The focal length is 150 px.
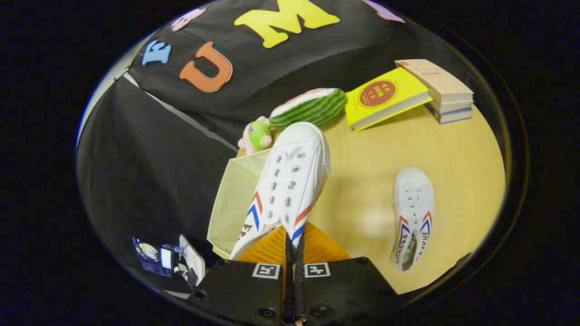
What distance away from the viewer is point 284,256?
0.265 ft

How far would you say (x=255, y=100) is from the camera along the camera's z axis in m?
0.650

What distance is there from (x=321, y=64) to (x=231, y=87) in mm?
446

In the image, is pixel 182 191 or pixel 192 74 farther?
pixel 182 191

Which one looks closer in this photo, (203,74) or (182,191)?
(203,74)

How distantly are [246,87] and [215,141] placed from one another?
552 millimetres

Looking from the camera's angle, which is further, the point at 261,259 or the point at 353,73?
the point at 353,73

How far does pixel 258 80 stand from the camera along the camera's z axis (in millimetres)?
537

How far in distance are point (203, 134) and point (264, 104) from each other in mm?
565

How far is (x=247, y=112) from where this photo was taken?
72.6cm

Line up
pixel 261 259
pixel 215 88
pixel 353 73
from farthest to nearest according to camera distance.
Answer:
pixel 215 88
pixel 353 73
pixel 261 259

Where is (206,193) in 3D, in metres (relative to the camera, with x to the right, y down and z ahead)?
(-0.617, 0.230, 0.880)

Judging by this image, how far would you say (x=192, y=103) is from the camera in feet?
2.150

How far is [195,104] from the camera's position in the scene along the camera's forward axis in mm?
663

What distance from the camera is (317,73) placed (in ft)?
1.591

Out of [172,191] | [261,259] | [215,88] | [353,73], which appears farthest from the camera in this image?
[172,191]

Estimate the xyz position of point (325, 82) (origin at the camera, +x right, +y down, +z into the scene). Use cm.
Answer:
(13.5, -41.1, 52.2)

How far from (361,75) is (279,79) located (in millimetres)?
359

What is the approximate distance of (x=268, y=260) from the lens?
7.6cm

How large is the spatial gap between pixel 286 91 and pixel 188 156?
31.82 inches

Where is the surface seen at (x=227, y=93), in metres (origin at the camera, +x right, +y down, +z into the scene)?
(-0.344, -0.425, 0.608)

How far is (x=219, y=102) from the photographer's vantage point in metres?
0.664

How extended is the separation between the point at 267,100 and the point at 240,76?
198mm
